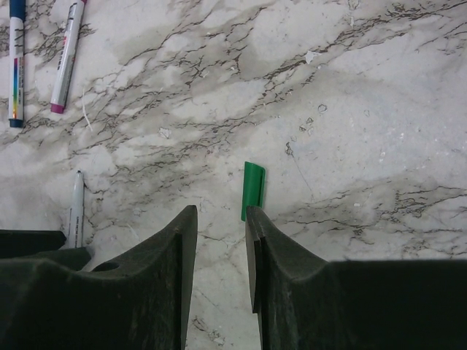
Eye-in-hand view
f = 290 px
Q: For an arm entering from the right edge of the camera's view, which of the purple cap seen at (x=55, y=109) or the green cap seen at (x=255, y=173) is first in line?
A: The green cap
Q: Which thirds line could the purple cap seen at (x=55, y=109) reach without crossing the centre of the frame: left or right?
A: Left
